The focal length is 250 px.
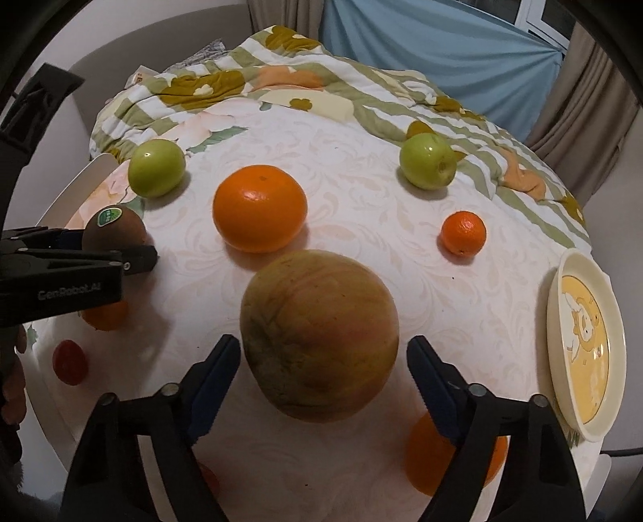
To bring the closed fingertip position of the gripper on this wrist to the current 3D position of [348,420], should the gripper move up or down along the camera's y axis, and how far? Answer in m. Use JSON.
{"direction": "down", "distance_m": 0.043}

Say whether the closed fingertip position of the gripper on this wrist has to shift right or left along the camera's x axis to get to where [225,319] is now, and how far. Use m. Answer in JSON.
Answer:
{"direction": "left", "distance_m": 0.059}

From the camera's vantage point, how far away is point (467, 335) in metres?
0.14

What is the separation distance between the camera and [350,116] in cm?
56.0

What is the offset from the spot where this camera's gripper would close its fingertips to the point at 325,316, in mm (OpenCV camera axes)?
(0, -24, -54)

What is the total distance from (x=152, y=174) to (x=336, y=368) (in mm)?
196

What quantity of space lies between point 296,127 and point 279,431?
0.916 ft

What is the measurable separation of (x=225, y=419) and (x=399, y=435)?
9.8 cm

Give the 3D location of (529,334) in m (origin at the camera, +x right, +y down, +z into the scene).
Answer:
(0.171, 0.049, 0.144)

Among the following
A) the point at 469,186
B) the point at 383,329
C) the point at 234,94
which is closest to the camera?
the point at 383,329

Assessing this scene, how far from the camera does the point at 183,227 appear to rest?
0.17 metres

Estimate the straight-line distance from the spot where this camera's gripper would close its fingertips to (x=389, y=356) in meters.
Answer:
0.05

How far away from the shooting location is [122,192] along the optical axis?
186 mm

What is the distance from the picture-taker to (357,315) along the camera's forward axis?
0.254 feet

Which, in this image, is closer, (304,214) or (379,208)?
(304,214)

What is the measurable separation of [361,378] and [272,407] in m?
0.07

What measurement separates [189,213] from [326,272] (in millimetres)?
150

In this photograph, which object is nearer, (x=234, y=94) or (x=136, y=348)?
(x=136, y=348)

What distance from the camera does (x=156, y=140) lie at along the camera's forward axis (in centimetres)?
15.5

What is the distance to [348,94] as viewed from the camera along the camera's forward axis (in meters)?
0.64

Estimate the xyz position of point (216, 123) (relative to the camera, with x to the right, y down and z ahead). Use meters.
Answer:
(-0.130, -0.187, 0.244)

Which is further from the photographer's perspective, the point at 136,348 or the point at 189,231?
the point at 189,231

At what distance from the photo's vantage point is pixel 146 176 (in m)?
0.15

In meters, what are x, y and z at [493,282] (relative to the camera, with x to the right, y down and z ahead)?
(0.138, 0.007, 0.164)

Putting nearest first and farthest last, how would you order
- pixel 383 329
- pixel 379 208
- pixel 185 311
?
pixel 383 329
pixel 185 311
pixel 379 208

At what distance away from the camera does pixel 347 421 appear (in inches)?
4.61

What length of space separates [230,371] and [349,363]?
0.05 metres
